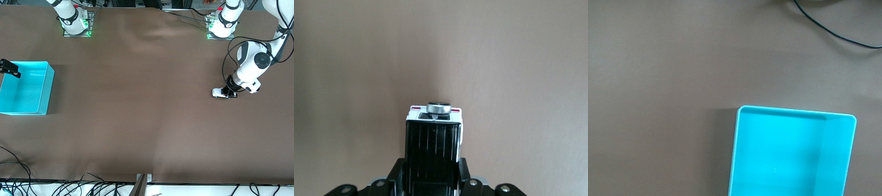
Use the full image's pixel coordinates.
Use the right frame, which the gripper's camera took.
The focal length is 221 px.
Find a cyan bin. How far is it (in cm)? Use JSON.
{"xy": [840, 175], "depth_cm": 47.1}
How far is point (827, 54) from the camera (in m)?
0.522
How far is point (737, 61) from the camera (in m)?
0.531
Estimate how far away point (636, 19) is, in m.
0.525
